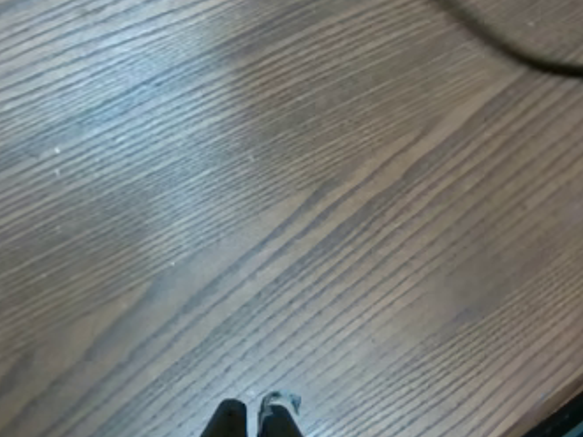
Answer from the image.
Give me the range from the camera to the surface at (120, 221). That's 28.7 centimeters.
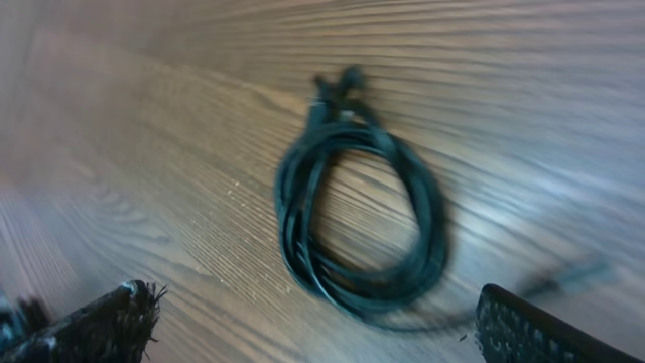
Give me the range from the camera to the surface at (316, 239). That's 22.5 centimeters.
